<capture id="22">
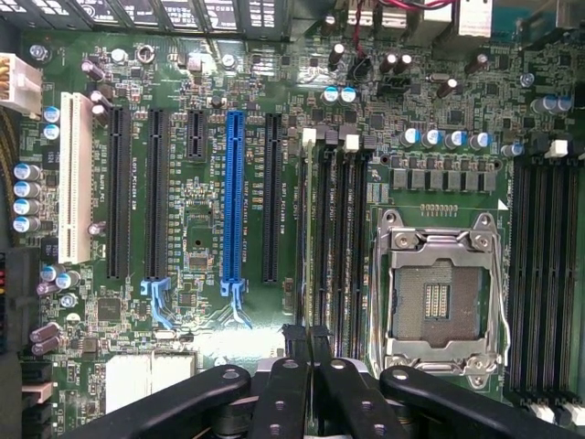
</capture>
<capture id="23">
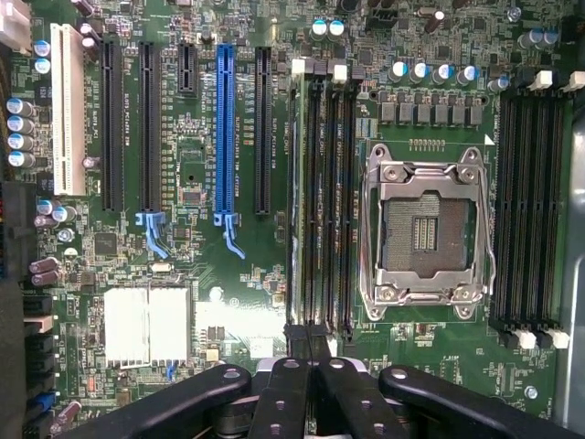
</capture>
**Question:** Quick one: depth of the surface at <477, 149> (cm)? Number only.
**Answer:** 21.3

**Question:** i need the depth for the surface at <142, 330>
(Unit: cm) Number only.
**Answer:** 19.7

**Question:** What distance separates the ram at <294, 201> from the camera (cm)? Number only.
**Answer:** 20.5

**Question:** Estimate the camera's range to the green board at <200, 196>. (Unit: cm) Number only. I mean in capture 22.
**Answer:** 19.8

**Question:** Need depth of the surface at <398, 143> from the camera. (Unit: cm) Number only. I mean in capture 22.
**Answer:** 20.4

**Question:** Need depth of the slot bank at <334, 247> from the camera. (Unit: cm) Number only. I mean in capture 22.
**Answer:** 20.2

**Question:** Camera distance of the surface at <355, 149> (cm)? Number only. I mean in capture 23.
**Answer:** 20.8

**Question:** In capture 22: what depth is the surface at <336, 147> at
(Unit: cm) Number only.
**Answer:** 19.0

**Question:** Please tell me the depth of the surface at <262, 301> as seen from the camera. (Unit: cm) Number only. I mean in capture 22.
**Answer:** 20.2

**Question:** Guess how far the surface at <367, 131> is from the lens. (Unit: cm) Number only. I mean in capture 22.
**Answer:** 20.3

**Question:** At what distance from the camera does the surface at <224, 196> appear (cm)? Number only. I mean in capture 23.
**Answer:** 20.1

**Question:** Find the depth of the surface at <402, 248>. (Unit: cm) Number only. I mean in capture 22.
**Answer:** 20.0

